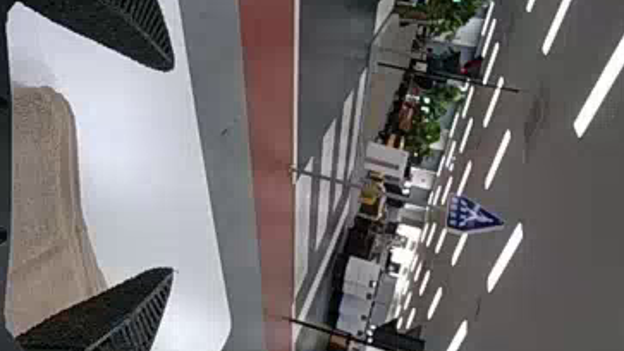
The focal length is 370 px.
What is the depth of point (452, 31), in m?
8.547
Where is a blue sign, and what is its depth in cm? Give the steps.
Pixel: (471, 219)
Endpoints: (447, 215), (495, 215)
Apparent size = 495 - 447 = 48 px
Physical size ≈ 42.8 cm
Depth = focal length * physical size / apparent size = 370 * 42.8 / 48 = 329.9 cm
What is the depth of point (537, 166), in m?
4.917
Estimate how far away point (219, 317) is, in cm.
78.3
